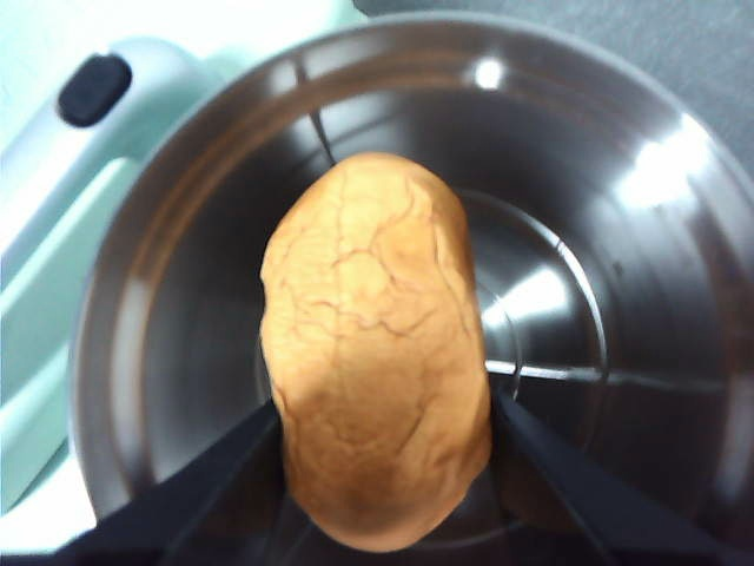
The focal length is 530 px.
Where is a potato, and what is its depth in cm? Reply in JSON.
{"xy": [372, 342], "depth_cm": 9.7}
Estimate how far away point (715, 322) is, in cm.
11.6
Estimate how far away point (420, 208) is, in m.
0.105
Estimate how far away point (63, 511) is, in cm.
20.2
